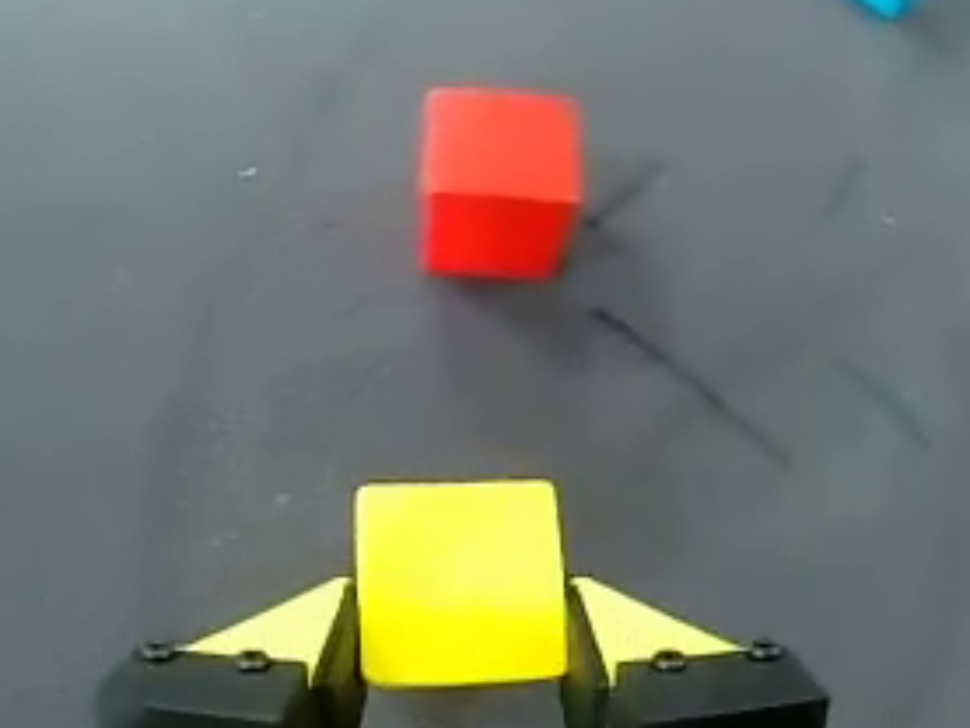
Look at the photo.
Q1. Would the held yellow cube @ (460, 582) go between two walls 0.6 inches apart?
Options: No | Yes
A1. No

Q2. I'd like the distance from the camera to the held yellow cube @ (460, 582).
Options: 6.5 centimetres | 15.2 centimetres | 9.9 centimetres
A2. 9.9 centimetres

